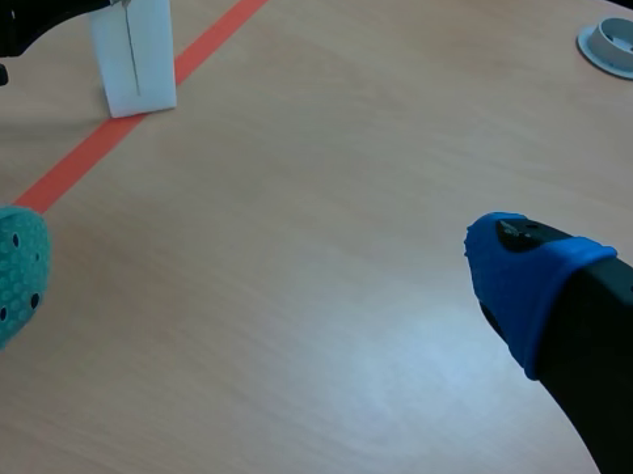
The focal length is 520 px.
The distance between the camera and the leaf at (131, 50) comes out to 31.8 cm.
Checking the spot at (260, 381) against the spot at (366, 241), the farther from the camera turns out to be the spot at (366, 241).
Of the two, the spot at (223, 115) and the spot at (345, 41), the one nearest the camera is the spot at (223, 115).
